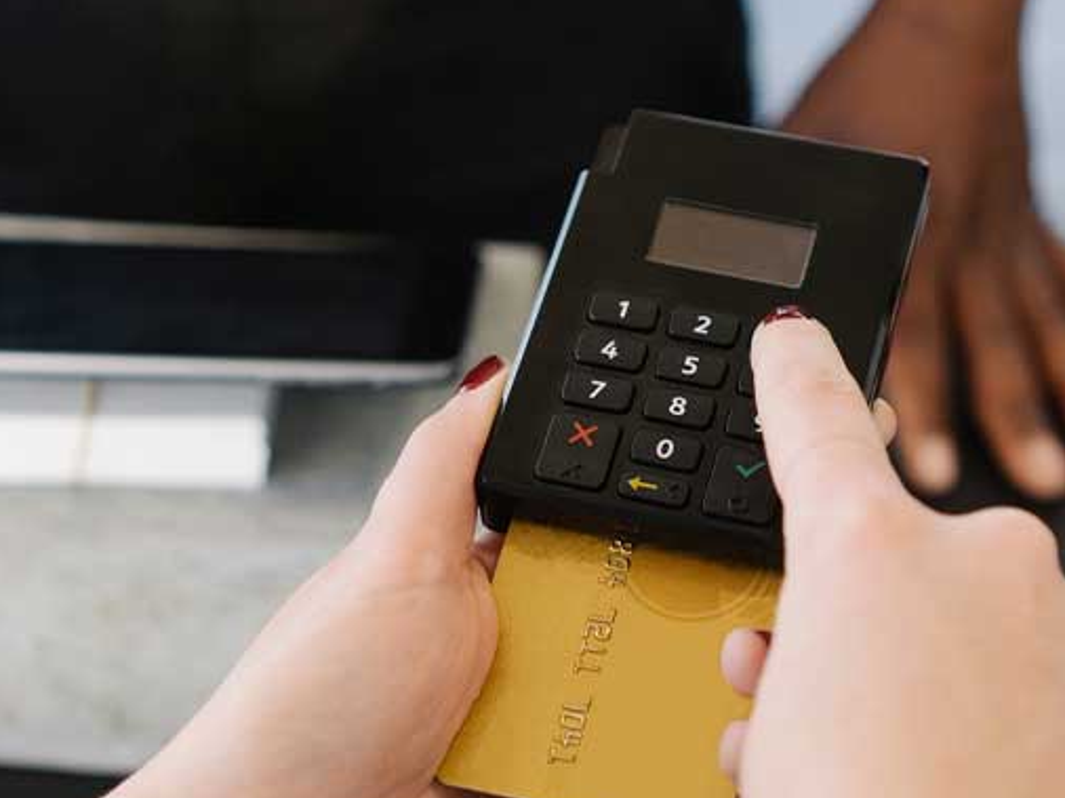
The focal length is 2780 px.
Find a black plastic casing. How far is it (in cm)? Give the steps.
Location: (615, 260)
Opposite edges: (485, 519), (847, 148)
Span in pixels = sqrt((847 - 485)^2 + (519 - 148)^2) = 518 px
Real span: about 10.4 cm
Depth = focal length * real span / span in pixels = 2780 * 10.4 / 518 = 55.8 cm
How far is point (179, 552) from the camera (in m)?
0.586
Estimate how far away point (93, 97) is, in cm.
83.6
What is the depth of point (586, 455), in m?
0.531
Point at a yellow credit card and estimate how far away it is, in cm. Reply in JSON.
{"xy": [611, 679], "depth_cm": 51.6}
